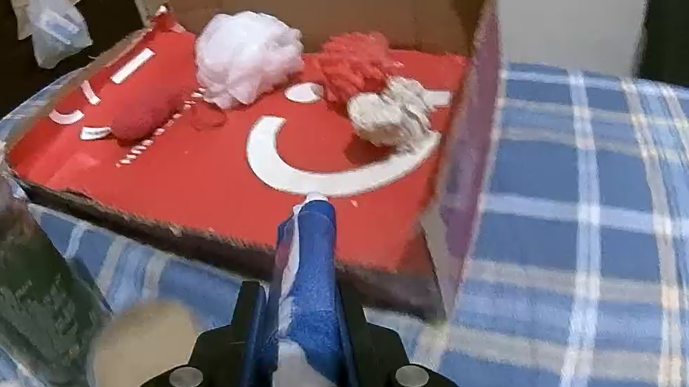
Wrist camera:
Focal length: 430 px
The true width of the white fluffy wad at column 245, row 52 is 9 centimeters.
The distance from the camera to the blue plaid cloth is 15 centimeters.
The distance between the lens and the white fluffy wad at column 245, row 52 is 33 centimeters.
